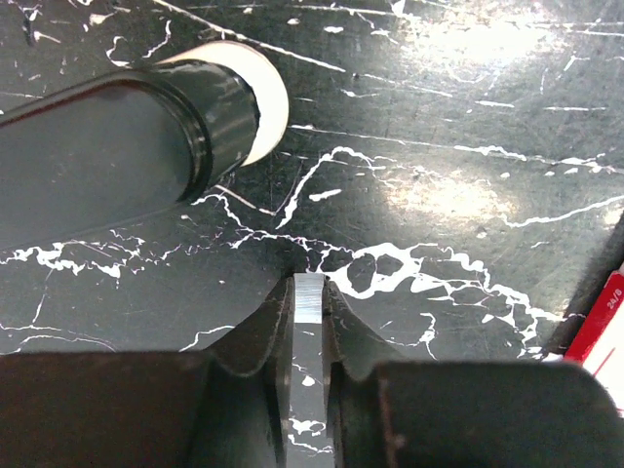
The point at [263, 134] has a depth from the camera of 12 cm.
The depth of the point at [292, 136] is 13 cm.
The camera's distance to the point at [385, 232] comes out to 14 cm.
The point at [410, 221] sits 14 cm from the camera.
